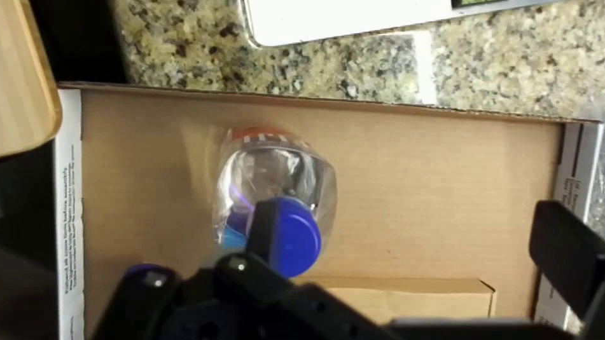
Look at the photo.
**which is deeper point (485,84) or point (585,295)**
Point (485,84)

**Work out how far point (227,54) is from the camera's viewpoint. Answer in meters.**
Approx. 0.354 metres

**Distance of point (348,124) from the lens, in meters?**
Approx. 0.372 metres

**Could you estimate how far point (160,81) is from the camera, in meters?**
Approx. 0.352 metres

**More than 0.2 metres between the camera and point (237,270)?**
No

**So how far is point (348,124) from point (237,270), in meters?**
Approx. 0.272 metres

